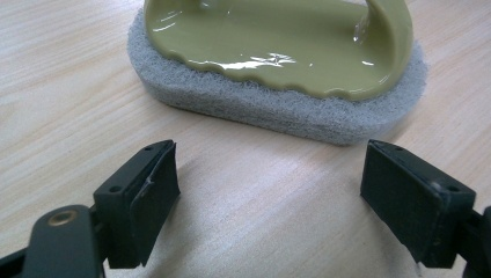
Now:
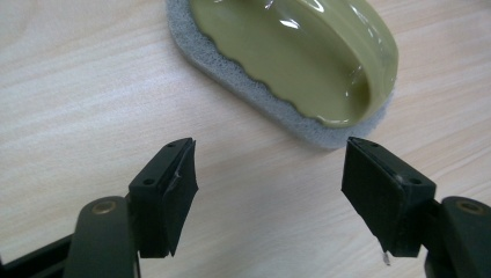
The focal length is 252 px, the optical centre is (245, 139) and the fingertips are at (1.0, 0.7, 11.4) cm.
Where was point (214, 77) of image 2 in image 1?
[195, 97]
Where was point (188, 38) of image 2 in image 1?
[154, 68]
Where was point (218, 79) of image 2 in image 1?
[200, 99]
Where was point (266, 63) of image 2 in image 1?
[246, 55]
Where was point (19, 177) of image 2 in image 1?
out of view
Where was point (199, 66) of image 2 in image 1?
[175, 92]
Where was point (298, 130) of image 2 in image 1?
[321, 117]
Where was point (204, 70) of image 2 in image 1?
[182, 97]
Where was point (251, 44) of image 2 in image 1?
[222, 44]
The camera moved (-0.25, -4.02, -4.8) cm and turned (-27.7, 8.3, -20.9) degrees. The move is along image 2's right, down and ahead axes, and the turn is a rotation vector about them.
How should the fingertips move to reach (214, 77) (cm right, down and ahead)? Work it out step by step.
Same point in image 1: (195, 97)
Lens distortion: small
Corrected for the turn = (195, 97) rotated by (27.7, -8.3, 20.9) degrees = (188, -85)
Disparity in y = -85 - 77 = -162 px
Pixels from centre = -85 - 139 = -224 px
Depth = (focal length × move down - pixels from centre × move ahead) / disparity = (252 × (-4.02) - (-224) × (-4.8)) / (-162) = (-1013.04 - 1075.2) / (-162) = -2088.24 / (-162) = 12.9 cm
Right of the camera = (x - centre x) × depth / focal length = (214 - 245) × 12.9 / 252 = -1.6 cm
Down from the camera = (y - centre y) × depth / focal length = (77 - 139) × 12.9 / 252 = -3.2 cm
From the fingertips = (right, down, depth) - fingertips = (-1.6, -3.2, 12.9) - (1.0, 0.7, 11.4) = (-2.6, -3.9, 1.5) cm
Would closing now pinch that exact spot? no
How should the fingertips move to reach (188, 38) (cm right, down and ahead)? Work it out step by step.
Same point in image 1: (154, 68)
Lens distortion: small
Corrected for the turn = (154, 68) rotated by (27.7, -8.3, 20.9) degrees = (141, -167)
Disparity in y = -167 - 38 = -205 px
Pixels from centre = -167 - 139 = -306 px
Depth = (focal length × move down - pixels from centre × move ahead) / disparity = (252 × (-4.02) - (-306) × (-4.8)) / (-205) = (-1013.04 - 1468.8) / (-205) = -2481.84 / (-205) = 12.1 cm
Right of the camera = (x - centre x) × depth / focal length = (188 - 245) × 12.1 / 252 = -2.7 cm
Down from the camera = (y - centre y) × depth / focal length = (38 - 139) × 12.1 / 252 = -4.8 cm
From the fingertips = (right, down, depth) - fingertips = (-2.7, -4.8, 12.1) - (1.0, 0.7, 11.4) = (-3.7, -5.5, 0.7) cm
Would closing now pinch that exact spot? no
